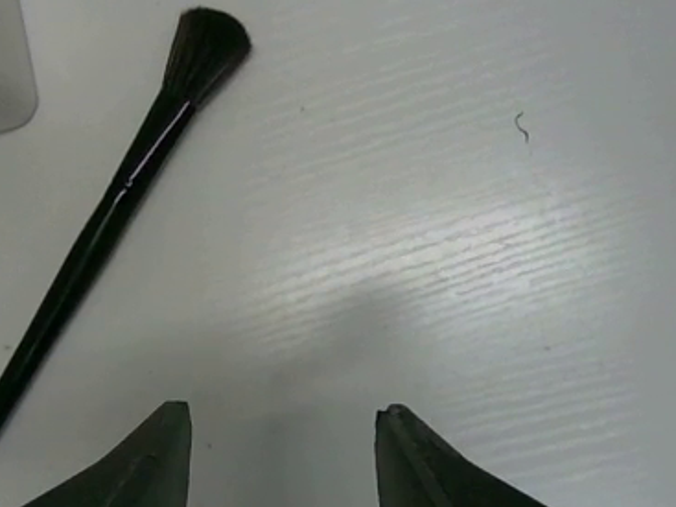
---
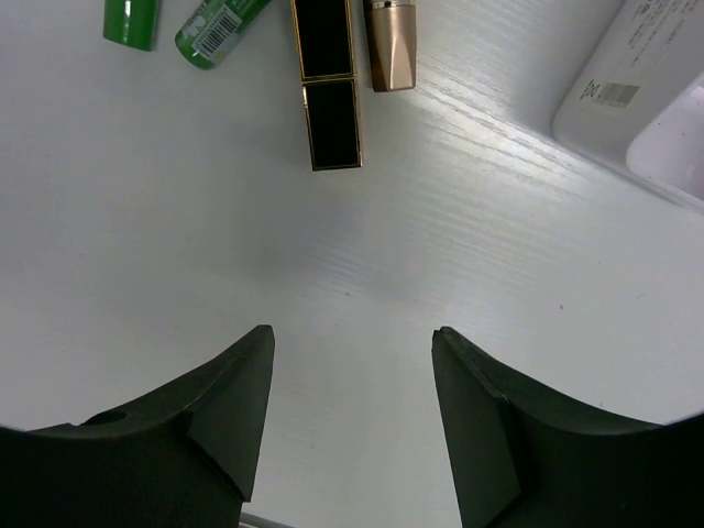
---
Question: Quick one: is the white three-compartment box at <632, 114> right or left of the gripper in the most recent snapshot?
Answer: right

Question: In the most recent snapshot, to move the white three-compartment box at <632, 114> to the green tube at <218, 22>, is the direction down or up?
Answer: up

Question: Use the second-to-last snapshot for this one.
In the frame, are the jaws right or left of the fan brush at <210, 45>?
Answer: right

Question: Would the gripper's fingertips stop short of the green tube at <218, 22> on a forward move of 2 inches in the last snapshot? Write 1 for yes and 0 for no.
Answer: 1

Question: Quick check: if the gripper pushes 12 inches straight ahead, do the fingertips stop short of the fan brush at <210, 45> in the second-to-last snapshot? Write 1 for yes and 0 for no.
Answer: 0

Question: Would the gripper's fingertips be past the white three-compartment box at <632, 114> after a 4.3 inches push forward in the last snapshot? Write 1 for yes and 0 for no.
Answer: 1

